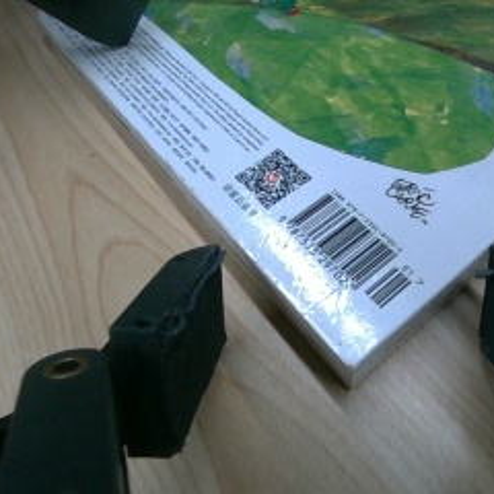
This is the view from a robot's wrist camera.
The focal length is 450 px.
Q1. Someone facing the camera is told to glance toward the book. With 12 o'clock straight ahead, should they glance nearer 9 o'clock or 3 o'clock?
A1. 9 o'clock

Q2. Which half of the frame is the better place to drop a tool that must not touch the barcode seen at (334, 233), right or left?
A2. Left

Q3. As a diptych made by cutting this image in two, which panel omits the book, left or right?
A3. Left

